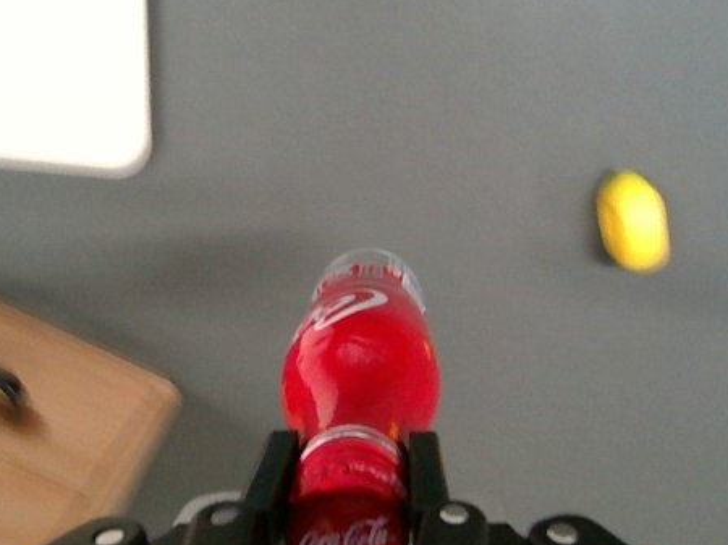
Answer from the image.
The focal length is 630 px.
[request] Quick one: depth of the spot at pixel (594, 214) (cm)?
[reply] About 54.3 cm.
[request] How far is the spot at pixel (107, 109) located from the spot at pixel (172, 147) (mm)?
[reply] About 59 mm.
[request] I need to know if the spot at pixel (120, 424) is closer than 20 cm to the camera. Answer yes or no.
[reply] No.
